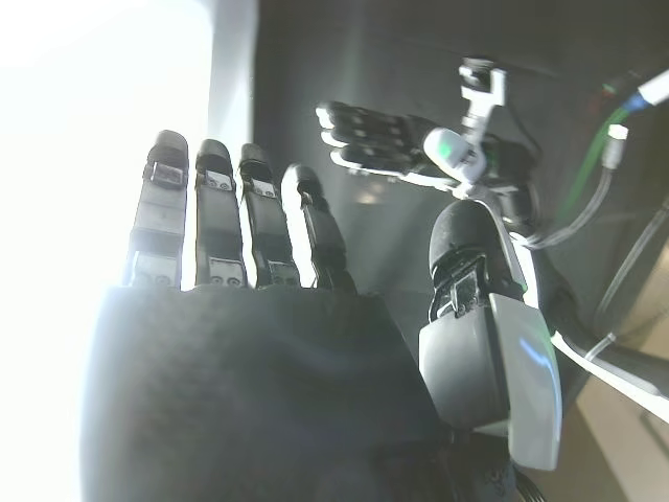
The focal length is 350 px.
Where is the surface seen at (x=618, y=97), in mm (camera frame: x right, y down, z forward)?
(593, -386, 732)

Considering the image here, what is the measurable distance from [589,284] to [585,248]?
0.097m

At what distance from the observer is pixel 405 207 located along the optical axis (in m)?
0.786

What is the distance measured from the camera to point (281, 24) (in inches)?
25.09

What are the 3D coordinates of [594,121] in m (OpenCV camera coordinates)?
(0.546, -0.337, 0.745)

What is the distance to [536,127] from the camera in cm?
73.5

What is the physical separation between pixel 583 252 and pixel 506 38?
51.7 centimetres

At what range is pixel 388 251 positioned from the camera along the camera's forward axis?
2.719 feet

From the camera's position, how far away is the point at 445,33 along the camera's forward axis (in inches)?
26.26

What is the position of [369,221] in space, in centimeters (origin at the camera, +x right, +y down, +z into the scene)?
(5.5, -12.3, 79.2)

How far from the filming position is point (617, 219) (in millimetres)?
816

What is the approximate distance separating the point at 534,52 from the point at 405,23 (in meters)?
0.274

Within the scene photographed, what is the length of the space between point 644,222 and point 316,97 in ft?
2.706

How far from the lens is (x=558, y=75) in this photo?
70.7 centimetres

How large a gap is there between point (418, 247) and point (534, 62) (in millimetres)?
446

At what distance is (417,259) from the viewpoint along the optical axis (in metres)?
0.834

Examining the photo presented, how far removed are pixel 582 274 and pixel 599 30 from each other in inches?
20.93

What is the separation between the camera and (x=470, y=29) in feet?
2.195
